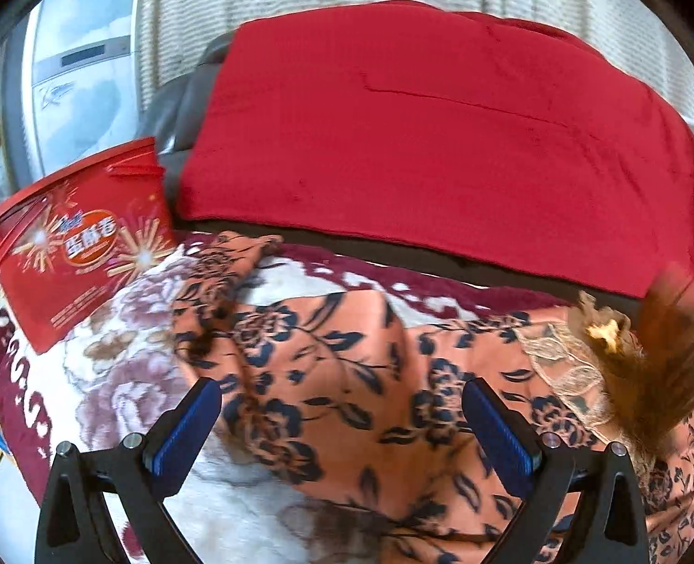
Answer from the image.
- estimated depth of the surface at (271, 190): 42 cm
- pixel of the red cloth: (433, 128)
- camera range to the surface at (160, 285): 31 cm
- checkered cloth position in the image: not in frame
